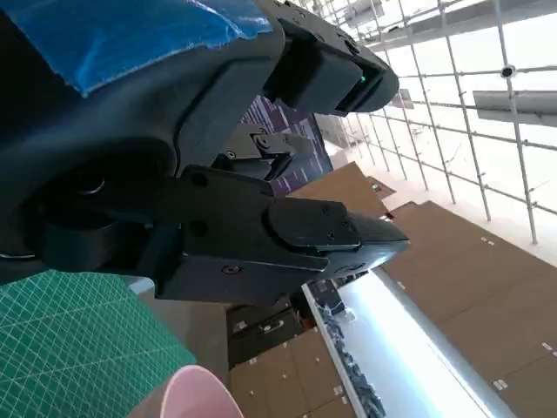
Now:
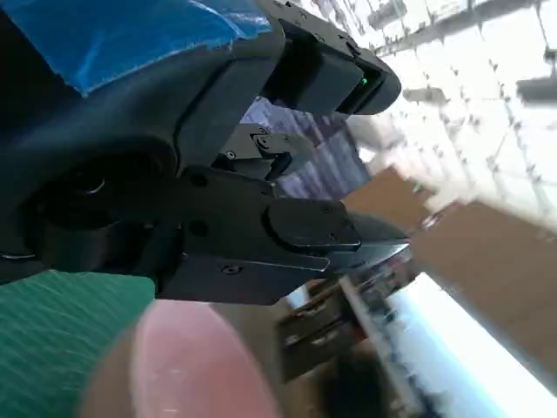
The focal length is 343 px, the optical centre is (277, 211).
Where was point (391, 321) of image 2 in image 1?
[339, 312]
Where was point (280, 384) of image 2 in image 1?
[228, 372]
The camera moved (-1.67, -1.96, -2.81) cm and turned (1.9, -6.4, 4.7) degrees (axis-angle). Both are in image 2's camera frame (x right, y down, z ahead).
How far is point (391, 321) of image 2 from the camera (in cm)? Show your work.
Match in image 1: (339, 312)
Lens distortion: small
With the camera's turn undone = (339, 312) rotated by (-1.9, 6.4, -4.7) degrees = (389, 320)
Disparity in x = 389 - 391 = -2 px, too small to triangulate
Depth by eye ~ 276.3 cm
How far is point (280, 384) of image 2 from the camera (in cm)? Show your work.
Match in image 1: (228, 372)
Lens distortion: small
With the camera's turn undone = (228, 372) rotated by (-1.9, 6.4, -4.7) degrees = (280, 387)
Disparity in y = 387 - 384 = 3 px, too small to triangulate
Depth by eye ~ 256.0 cm
